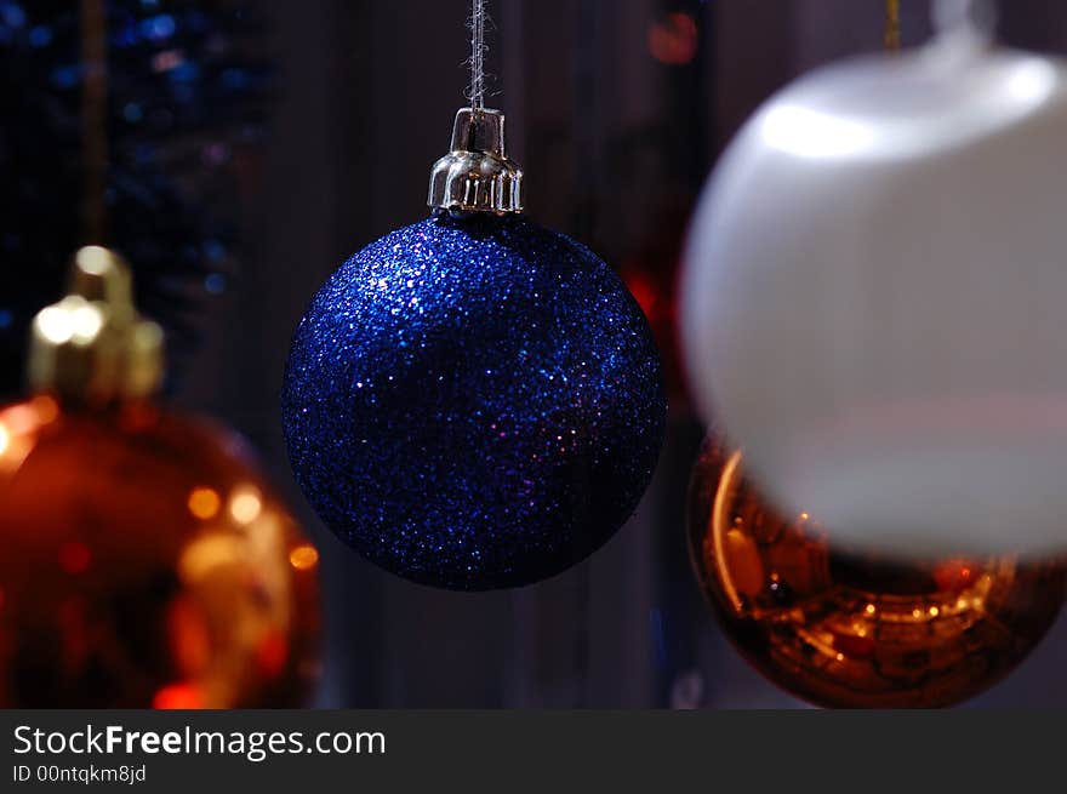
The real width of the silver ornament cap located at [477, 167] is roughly 1.4cm.
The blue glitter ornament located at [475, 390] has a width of 5.8cm.
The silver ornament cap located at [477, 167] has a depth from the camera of 31.4cm.
